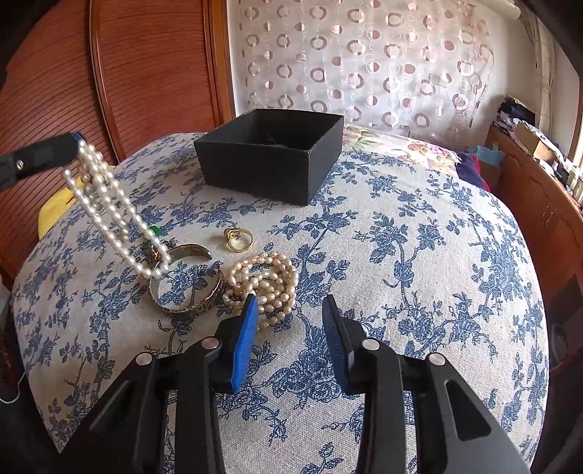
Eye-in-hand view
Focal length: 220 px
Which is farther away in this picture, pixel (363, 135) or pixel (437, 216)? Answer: pixel (363, 135)
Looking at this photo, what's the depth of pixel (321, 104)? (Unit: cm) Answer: 175.2 cm
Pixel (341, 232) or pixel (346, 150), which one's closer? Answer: pixel (341, 232)
